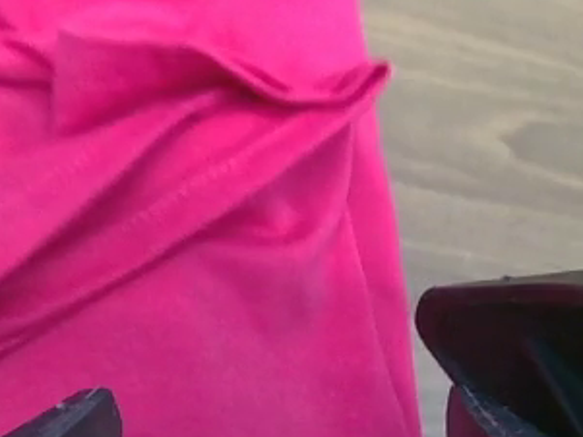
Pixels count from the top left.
Query: Tell me the distance from the camera to point (475,45).
Result: Approx. 33.5 cm
Query: I'm checking: point (51,339) further than 8.5 cm from the camera?
Result: Yes
Query: Compare the depth of point (498,188) and point (192,173). Which is farther?
Result: Point (498,188)
Query: Camera distance of point (241,337)?
Result: Approx. 22.8 cm
